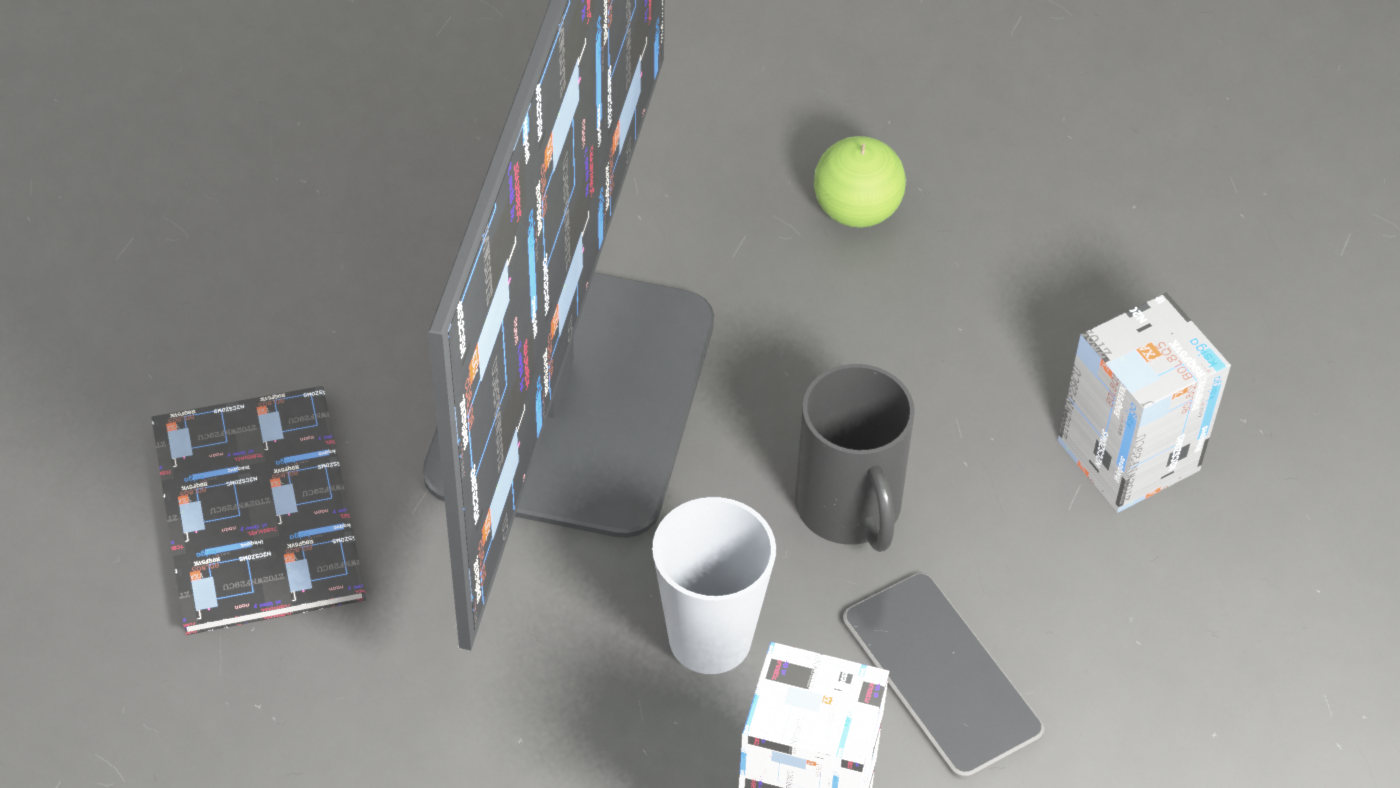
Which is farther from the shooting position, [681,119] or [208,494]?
[681,119]

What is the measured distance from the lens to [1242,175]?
2094 millimetres

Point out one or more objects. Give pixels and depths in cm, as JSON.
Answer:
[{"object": "box", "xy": [1142, 401], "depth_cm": 180.7}, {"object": "monitor", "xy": [535, 306], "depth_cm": 172.1}]

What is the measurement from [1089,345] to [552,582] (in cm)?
39.8

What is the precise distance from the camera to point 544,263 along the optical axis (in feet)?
5.653

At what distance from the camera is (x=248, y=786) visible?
5.785 ft

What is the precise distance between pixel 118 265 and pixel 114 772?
42.7 cm

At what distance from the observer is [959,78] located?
84.61 inches

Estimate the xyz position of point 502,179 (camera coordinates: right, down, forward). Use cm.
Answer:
(-11.2, -12.2, 154.8)

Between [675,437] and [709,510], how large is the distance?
0.156 metres

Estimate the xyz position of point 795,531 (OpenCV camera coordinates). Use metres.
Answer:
(0.066, 0.095, 1.890)

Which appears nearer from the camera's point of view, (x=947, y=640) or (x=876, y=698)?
(x=876, y=698)

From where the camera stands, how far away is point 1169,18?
219.3 centimetres

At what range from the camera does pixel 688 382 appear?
195.3cm

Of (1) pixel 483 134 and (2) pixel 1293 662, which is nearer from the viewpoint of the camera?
(2) pixel 1293 662

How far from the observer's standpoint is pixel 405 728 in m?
1.791

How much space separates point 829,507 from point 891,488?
0.146 feet

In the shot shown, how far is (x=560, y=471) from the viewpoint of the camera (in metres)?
1.904
